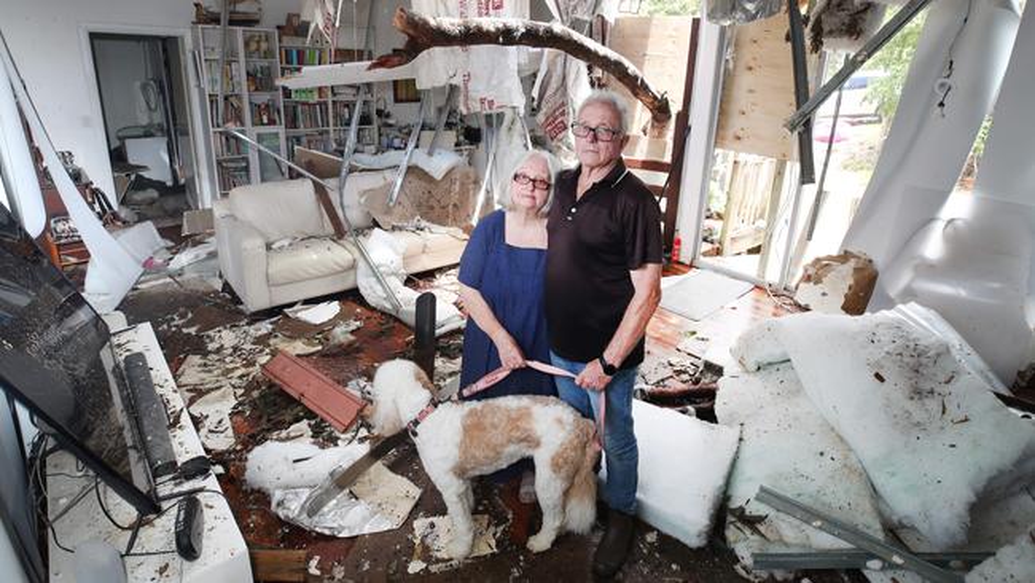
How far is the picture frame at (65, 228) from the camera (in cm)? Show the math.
Endpoints: (50, 233), (79, 233)
Physical size ≈ 25.1 cm
Size in pixels = 79 − 50 = 29 px
Focal length ≈ 550 px
Depth = focal length × physical size / size in pixels = 550 × 25.1 / 29 = 476.0 cm
